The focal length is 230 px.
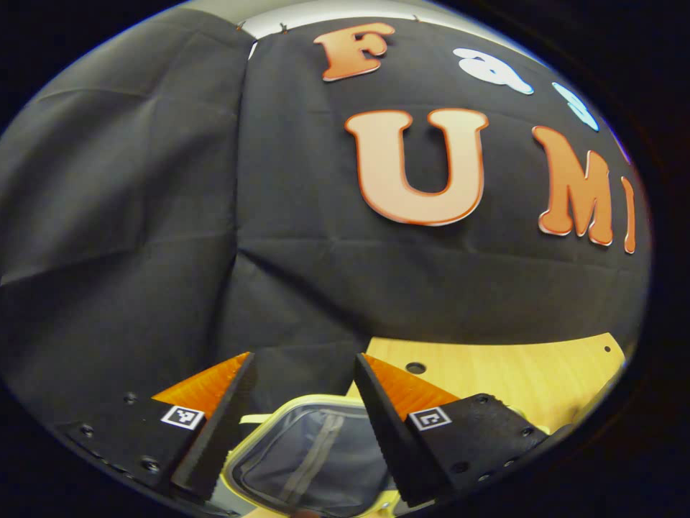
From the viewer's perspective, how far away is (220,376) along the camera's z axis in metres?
0.091

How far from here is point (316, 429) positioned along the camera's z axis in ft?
0.880

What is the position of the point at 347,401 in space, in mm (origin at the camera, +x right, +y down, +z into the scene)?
(16, 272, 321)

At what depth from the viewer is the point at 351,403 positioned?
1.050ft

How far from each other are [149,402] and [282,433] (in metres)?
0.299

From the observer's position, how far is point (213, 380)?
0.086m

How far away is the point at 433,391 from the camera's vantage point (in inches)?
3.39

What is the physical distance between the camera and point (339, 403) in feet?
1.037

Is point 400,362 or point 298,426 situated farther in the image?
point 400,362

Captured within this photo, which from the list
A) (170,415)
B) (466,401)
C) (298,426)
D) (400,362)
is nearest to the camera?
(170,415)

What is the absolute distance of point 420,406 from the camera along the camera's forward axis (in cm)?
7.5

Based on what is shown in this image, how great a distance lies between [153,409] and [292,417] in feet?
1.028

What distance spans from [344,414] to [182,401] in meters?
0.346

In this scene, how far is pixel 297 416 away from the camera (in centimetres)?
28.1

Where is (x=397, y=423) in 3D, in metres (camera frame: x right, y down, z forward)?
(0.024, 0.069, 0.064)

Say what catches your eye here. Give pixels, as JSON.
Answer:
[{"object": "black cloth wall", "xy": [134, 237]}, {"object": "suitcase", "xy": [307, 460]}]

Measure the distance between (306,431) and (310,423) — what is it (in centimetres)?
1.9
